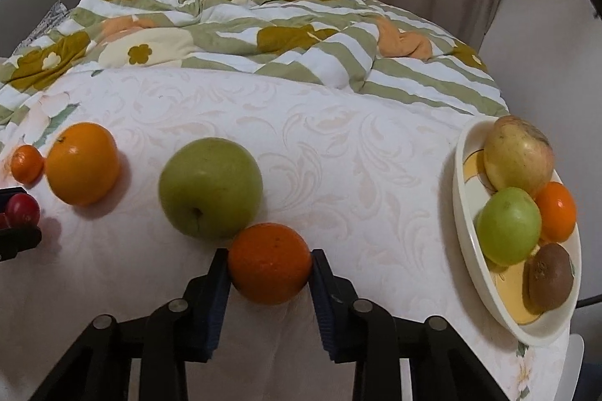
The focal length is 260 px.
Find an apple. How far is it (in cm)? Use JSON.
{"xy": [210, 185], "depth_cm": 11.1}
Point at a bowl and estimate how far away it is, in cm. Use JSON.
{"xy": [470, 196], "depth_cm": 15.4}
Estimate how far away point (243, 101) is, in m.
0.202
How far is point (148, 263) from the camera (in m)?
0.137
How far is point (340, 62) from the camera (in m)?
0.439
